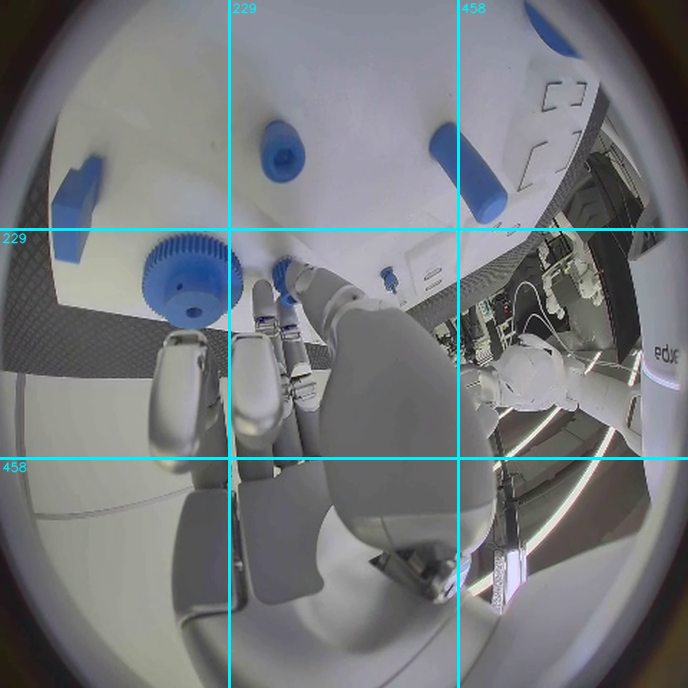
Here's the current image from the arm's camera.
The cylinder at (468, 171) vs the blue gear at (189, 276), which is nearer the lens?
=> cylinder
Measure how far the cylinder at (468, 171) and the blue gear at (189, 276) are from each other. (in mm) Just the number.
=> 133
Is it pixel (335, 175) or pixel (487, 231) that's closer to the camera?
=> pixel (335, 175)
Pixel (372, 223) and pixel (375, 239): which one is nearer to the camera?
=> pixel (372, 223)
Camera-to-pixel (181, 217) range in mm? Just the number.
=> 65
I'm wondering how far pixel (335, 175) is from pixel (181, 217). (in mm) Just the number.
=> 73
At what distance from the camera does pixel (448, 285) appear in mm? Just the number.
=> 283
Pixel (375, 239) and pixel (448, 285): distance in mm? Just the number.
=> 207
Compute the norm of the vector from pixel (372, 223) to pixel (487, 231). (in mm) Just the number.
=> 164
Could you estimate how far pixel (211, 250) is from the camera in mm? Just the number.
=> 83
